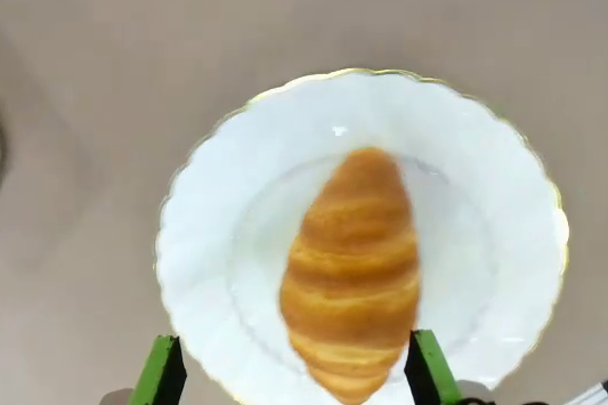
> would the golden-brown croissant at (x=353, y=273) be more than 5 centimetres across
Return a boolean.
True
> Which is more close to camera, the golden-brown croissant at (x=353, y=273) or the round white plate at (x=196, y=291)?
The golden-brown croissant.
